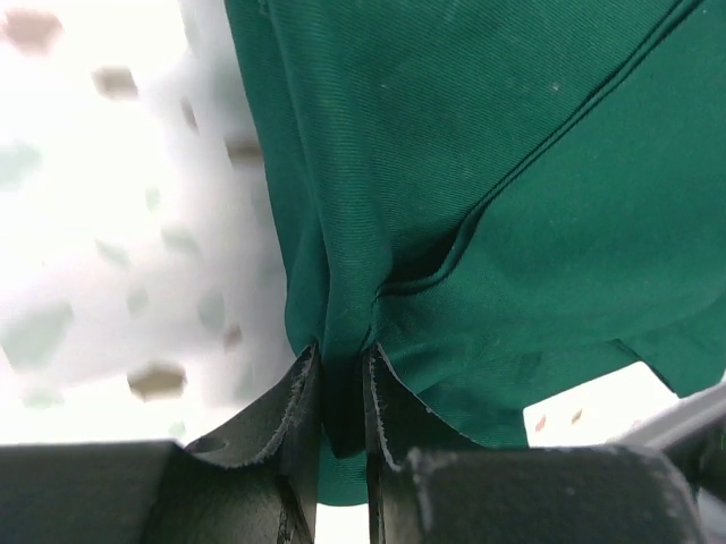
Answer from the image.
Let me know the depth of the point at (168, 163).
138mm
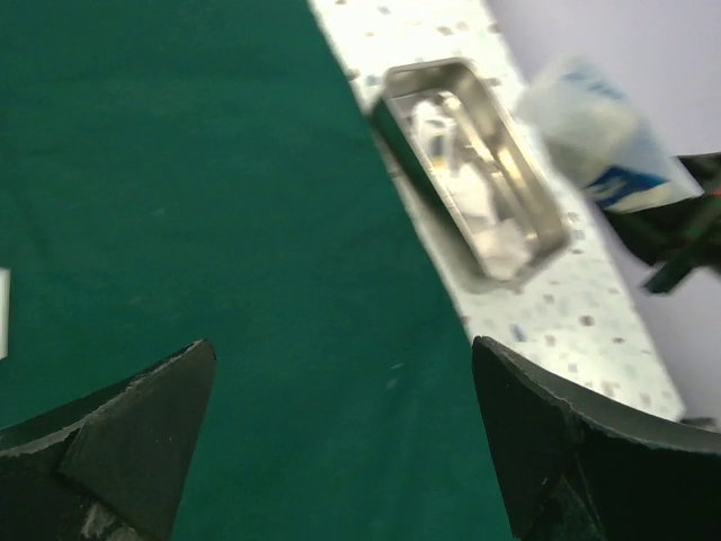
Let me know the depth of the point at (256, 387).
301mm
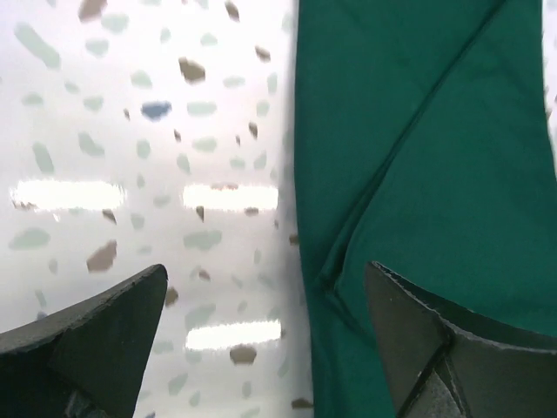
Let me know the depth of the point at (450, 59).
310mm
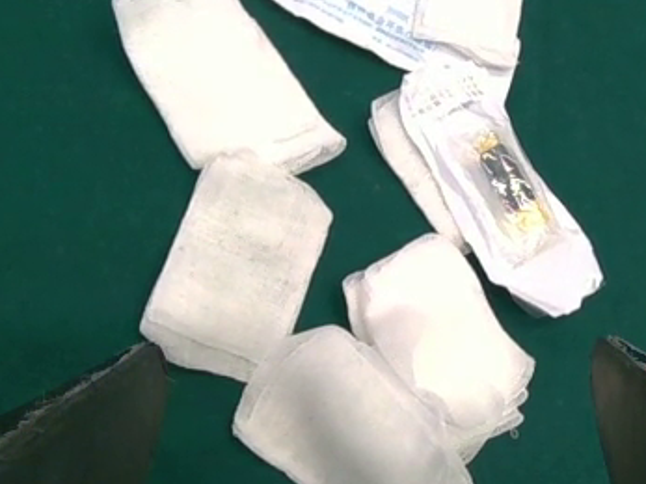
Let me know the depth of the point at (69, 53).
258mm
